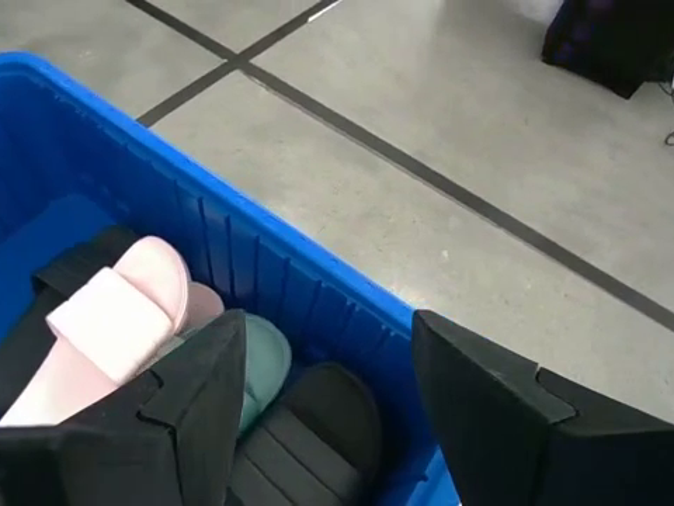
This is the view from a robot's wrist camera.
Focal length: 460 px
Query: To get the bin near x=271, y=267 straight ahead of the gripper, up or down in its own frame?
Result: The gripper should go down.
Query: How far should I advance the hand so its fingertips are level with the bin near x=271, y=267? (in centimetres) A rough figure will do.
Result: Around 25cm to go.
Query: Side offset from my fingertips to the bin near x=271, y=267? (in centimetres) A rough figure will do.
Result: 3cm left.
